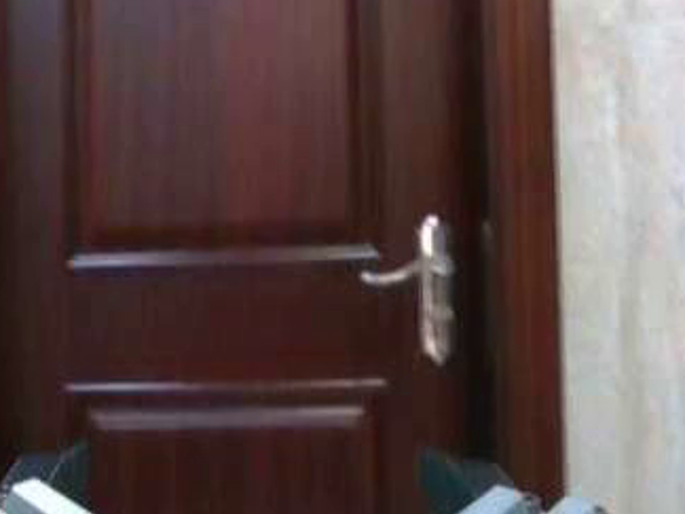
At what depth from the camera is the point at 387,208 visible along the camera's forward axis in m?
1.001

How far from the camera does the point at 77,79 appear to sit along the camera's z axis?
37.88 inches

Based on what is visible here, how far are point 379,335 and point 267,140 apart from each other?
0.261 meters

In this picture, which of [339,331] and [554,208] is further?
[339,331]

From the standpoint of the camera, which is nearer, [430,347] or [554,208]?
[554,208]

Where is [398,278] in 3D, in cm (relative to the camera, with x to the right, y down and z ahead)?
(7.4, 2.0, 99.3)

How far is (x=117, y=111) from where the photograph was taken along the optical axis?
38.19 inches

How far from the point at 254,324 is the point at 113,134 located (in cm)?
29.4

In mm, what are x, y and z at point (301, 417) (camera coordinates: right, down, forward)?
(-61, 170, 993)

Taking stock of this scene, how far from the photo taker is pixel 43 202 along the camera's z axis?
3.129 feet

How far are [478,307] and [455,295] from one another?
0.123 ft

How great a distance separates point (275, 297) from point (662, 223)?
49.3 centimetres

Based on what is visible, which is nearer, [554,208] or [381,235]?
[554,208]

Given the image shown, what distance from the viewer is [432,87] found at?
1.003 metres

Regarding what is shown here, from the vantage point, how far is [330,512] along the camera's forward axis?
0.999m

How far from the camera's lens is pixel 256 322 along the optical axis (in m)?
0.986

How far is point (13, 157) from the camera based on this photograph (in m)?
0.948

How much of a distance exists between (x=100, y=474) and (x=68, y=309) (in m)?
0.186

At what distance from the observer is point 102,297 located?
37.94 inches

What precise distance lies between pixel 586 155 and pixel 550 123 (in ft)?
0.203

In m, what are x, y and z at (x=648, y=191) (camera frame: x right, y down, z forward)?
(0.370, -0.063, 0.929)
